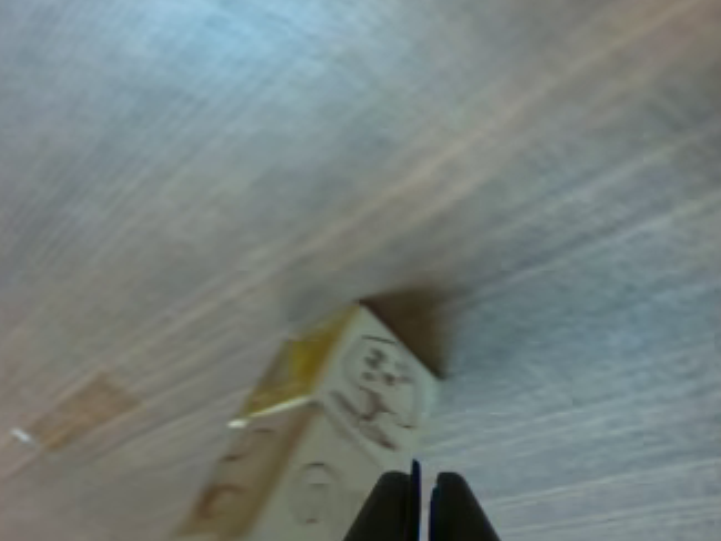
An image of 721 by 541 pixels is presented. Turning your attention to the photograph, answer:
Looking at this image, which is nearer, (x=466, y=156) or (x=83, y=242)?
(x=466, y=156)

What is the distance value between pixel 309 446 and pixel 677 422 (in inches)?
3.18

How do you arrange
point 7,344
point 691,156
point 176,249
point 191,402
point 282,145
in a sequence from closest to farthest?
point 691,156
point 282,145
point 176,249
point 191,402
point 7,344

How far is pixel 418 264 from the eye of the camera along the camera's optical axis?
156 millimetres

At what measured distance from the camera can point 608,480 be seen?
0.177 metres

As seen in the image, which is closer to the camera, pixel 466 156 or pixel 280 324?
pixel 466 156

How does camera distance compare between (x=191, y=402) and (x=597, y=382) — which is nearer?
(x=597, y=382)

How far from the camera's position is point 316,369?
0.158m

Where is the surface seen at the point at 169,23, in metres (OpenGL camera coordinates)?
(-0.037, 0.048, -0.141)

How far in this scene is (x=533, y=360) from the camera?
160 mm

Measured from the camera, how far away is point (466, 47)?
119mm

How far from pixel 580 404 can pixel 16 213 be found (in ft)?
0.513

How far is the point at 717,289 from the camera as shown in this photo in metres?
0.129

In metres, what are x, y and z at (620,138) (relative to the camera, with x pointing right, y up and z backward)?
(0.044, 0.022, -0.118)

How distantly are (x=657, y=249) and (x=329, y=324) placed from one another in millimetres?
79

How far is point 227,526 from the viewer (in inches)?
5.23

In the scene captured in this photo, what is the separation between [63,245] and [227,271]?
2.09 inches

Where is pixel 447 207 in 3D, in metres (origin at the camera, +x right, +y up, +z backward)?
(0.018, 0.013, -0.143)

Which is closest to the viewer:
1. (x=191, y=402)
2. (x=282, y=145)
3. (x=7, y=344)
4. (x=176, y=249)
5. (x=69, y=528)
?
(x=282, y=145)

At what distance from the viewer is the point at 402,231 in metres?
0.151

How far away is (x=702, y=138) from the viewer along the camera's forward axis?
112 millimetres
